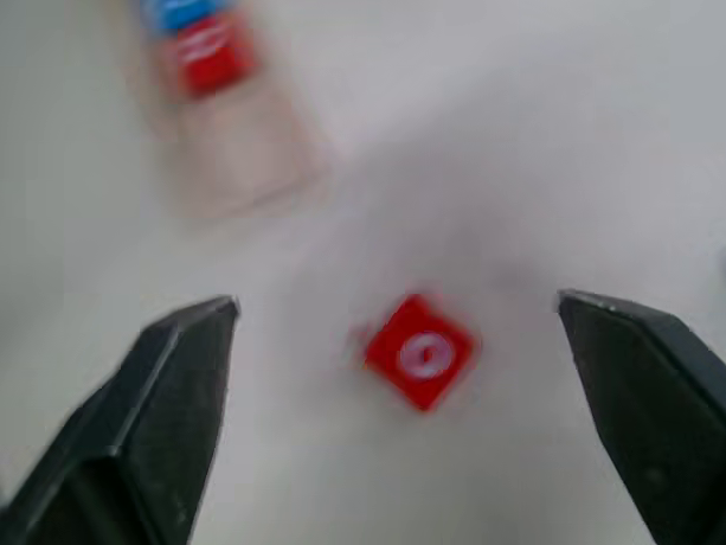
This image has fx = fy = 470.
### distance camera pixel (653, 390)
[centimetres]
7.0 centimetres

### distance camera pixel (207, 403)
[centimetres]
8.1 centimetres

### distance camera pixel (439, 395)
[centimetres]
14.7 centimetres

